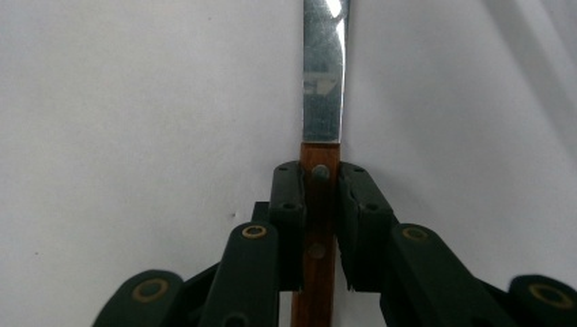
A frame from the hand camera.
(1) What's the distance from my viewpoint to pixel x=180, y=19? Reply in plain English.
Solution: Close to 9.6 cm.
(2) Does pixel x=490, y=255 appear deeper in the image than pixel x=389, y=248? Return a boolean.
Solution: true
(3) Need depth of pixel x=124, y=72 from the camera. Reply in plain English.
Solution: Its depth is about 10.0 cm.
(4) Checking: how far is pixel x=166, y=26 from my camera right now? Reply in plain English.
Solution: Its depth is about 9.7 cm.
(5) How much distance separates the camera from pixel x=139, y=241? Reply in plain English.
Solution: It's about 11.1 cm away.
